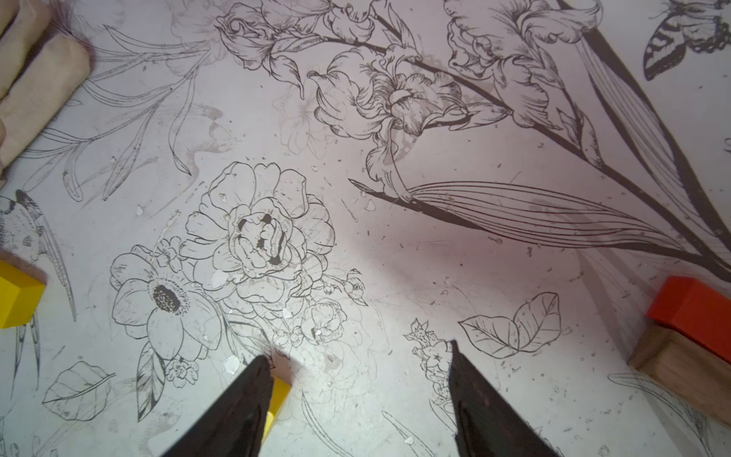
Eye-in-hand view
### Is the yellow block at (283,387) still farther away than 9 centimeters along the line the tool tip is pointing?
No

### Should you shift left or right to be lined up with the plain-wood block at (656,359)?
Right

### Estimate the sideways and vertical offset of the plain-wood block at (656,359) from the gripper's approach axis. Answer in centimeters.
17.4 centimeters to the right, 4.6 centimeters down

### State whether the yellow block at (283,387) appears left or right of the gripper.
Left

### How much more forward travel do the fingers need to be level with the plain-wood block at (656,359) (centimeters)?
4.1 centimeters

